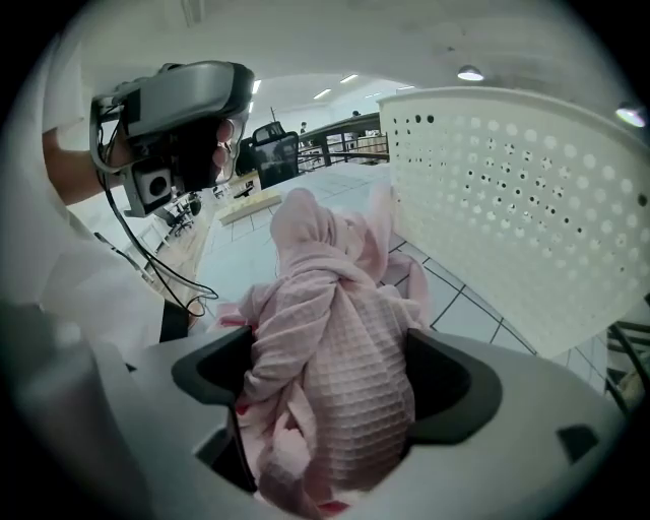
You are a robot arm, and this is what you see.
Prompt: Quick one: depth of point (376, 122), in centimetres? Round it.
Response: Roughly 61 cm from the viewpoint.

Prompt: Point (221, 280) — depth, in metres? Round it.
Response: Its depth is about 0.28 m.

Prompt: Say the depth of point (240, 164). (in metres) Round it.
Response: About 1.78 m.

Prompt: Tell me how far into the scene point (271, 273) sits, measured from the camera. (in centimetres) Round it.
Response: Point (271, 273) sits about 26 cm away.

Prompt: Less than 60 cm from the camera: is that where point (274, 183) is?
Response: no

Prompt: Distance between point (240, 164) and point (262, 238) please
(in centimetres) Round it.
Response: My estimate is 215 cm.

